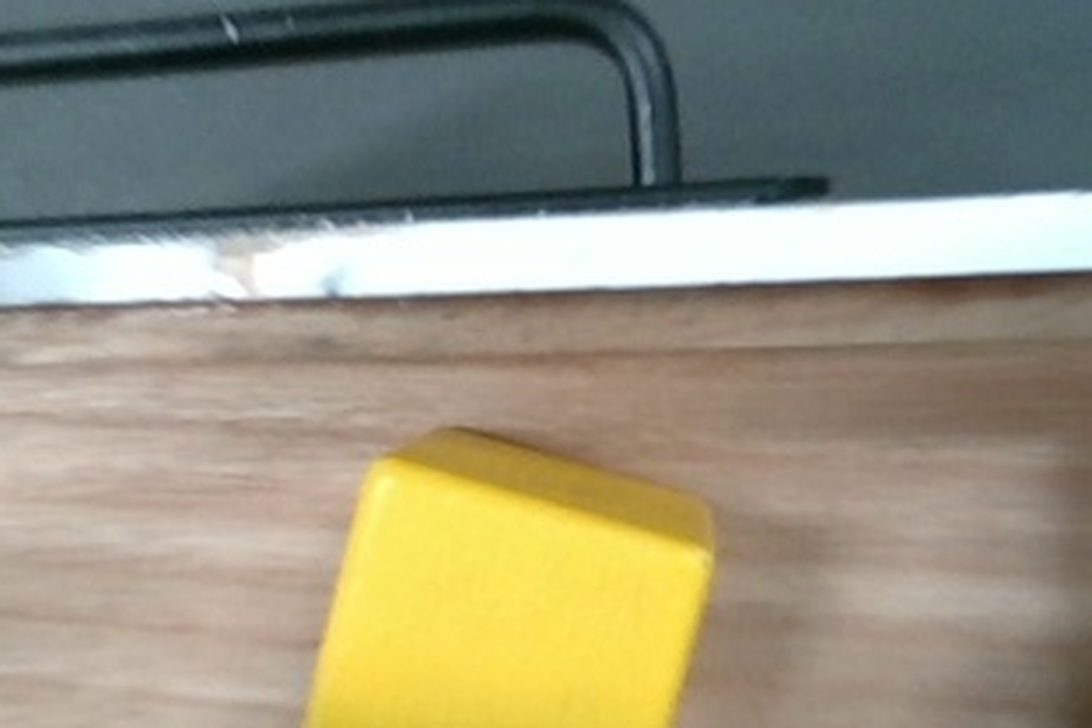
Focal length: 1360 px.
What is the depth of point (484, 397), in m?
0.24
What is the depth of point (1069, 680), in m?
0.23
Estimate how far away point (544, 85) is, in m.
0.33
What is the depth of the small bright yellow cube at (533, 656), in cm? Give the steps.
Actual span ≈ 5.2 cm
Opposite edges: (335, 602), (675, 696)
Span in the image = √((675 − 335)² + (696 − 602)²) = 353 px
Distance from the camera = focal length × actual span ÷ span in the image = 1360 × 5.2 ÷ 353 = 20.0 cm
